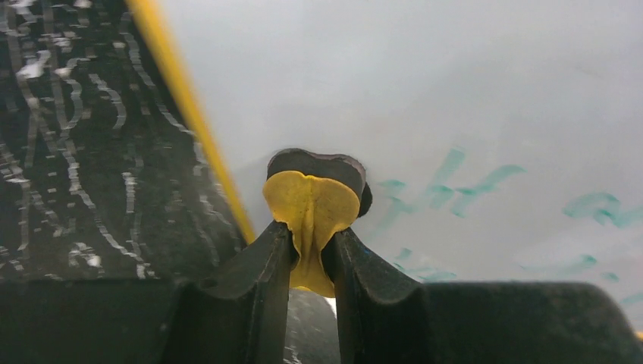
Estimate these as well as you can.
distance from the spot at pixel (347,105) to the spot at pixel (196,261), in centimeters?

I get 16.4 centimeters.

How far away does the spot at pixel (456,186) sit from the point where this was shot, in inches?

Looks like 4.9 inches.

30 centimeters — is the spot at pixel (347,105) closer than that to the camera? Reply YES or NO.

YES

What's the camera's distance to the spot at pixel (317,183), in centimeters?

It's 11.4 centimeters away.

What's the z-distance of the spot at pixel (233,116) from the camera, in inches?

4.5 inches or so.

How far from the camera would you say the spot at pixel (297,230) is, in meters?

Somewhere near 0.124 meters.

